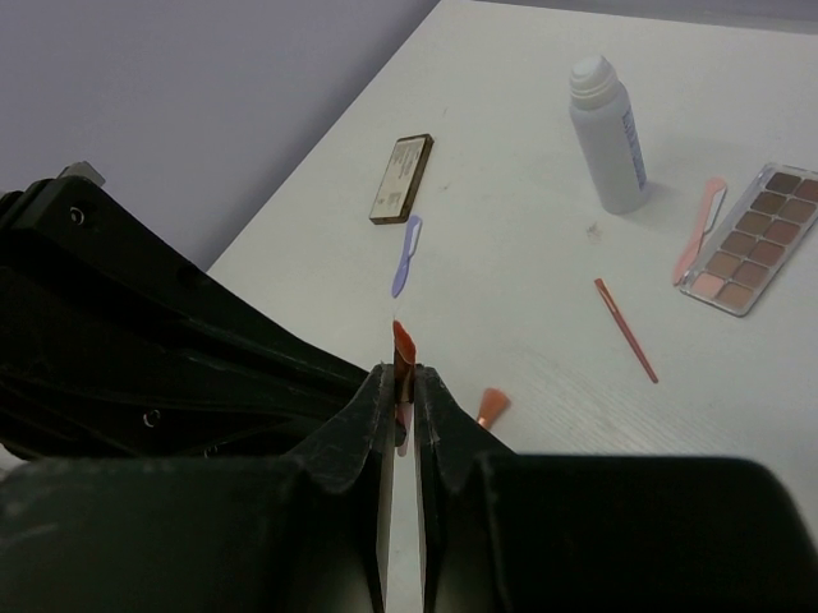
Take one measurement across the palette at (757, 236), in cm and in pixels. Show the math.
True size: about 13.3 cm
Edges: (708, 303), (807, 171)
Size in pixels = sqrt((807 - 708)^2 + (303 - 171)^2) = 165 px
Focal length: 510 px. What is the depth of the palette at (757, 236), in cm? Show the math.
Distance = focal length * true size / size in pixels = 510 * 13.3 / 165 = 41.1 cm
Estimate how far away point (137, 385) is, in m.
0.134
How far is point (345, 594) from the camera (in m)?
0.065
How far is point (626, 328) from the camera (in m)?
0.409
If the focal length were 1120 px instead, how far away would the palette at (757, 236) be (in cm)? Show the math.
Distance = focal length * true size / size in pixels = 1120 * 13.3 / 165 = 90.3 cm
